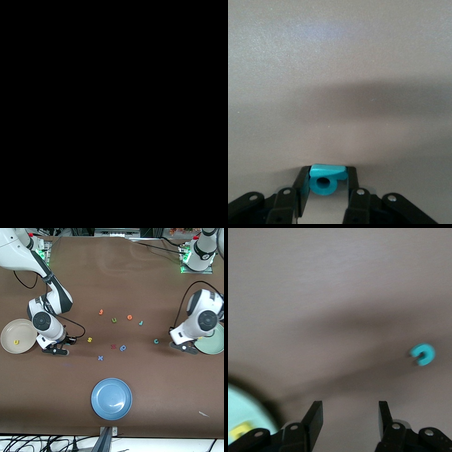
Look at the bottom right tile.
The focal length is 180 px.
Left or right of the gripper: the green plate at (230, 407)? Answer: Left
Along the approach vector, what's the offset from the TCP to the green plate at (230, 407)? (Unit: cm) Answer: Approx. 4.8 cm
